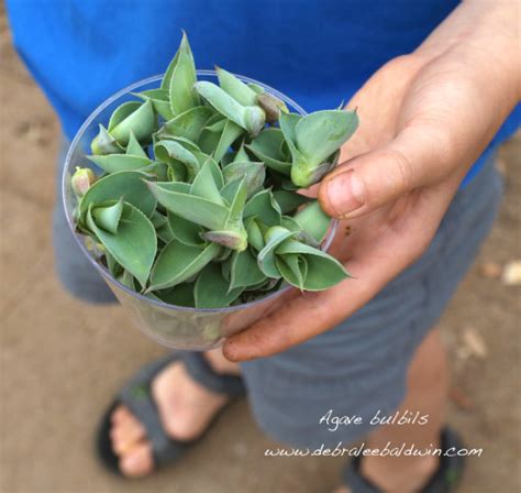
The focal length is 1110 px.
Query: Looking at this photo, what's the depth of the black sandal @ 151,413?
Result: It's roughly 29.8 in from the lens.
